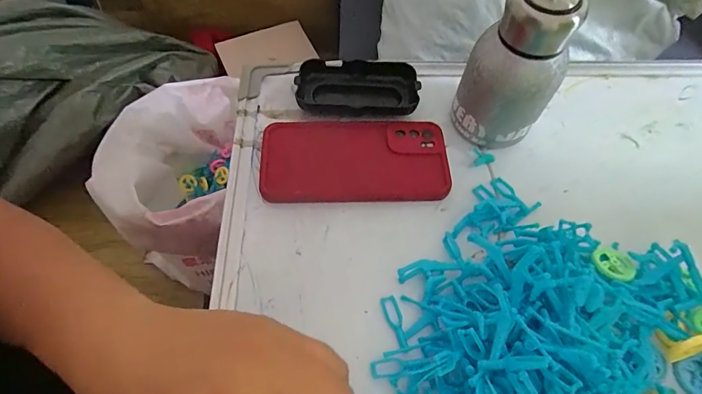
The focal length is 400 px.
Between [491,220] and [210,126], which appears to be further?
[210,126]

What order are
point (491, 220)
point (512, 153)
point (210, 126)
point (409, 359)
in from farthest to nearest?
point (210, 126) > point (512, 153) > point (491, 220) > point (409, 359)

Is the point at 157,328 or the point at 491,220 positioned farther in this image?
the point at 491,220

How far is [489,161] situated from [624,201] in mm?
122

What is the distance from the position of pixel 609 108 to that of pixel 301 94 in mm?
302

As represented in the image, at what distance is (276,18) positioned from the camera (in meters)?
1.066

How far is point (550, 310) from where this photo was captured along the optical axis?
258 mm

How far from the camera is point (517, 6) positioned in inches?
10.91

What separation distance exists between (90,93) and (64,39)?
177mm

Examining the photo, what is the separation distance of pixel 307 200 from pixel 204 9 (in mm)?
922

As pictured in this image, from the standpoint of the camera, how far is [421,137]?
0.358 m

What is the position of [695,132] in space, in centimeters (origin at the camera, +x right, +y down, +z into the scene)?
(32.9, -6.2, 38.4)

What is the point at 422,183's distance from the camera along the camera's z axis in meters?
0.340

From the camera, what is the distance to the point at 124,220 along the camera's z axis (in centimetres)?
49.0

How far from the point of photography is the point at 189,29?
1.078m

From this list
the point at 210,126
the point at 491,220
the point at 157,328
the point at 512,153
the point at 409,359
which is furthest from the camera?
the point at 210,126

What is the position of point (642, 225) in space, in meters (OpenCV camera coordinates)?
(0.250, 0.025, 0.344)

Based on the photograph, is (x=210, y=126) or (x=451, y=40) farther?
(x=210, y=126)

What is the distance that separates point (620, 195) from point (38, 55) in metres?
1.075

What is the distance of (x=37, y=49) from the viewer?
33.55 inches

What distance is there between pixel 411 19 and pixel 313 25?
0.591m

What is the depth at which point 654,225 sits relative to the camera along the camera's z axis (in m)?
0.345

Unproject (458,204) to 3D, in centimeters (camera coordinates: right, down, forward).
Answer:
(9.2, 0.6, 34.2)
